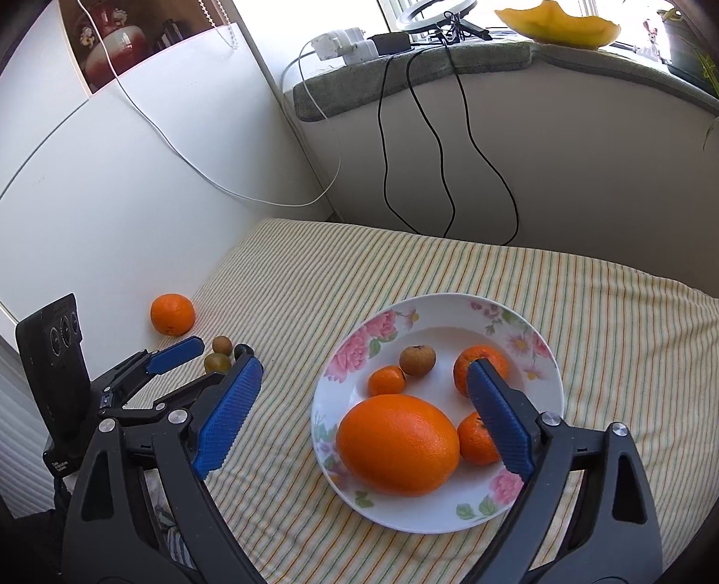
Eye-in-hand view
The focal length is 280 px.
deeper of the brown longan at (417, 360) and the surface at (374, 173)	The surface at (374, 173).
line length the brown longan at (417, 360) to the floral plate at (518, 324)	7.8 centimetres.
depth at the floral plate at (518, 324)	17.2 centimetres.
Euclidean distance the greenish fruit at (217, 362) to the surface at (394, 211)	38.4 centimetres.
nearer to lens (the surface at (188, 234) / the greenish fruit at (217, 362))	The greenish fruit at (217, 362).
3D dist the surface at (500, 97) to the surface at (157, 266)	54.1 centimetres.
